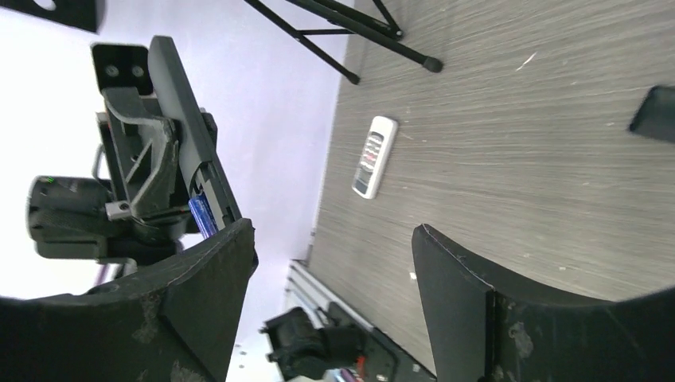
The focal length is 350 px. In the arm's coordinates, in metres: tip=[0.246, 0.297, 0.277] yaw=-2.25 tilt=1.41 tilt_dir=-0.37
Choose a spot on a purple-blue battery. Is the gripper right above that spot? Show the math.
Purple-blue battery: pixel (197, 203)
Where the gripper would land: (629, 267)
Gap right in the image ≈ -0.046 m
Gap up in the image ≈ 0.018 m
Image right, in the arm's axes = (cos(yaw), sin(yaw)) = (cos(-2.25), sin(-2.25)) = (-0.628, -0.778)
Image up, in the arm's axes = (-sin(yaw), cos(yaw)) = (0.778, -0.628)
Move = gap right × image right + gap up × image up = -0.046 × (-0.628, -0.778) + 0.018 × (0.778, -0.628) = (0.043, 0.024) m
Goal = tip + move = (0.246, 0.297) + (0.043, 0.024) = (0.289, 0.321) m
Distance to move = √(0.043² + 0.024²) = 0.049 m
Lined up (within 0.02 m)? 0.049 ≥ 0.02, so no
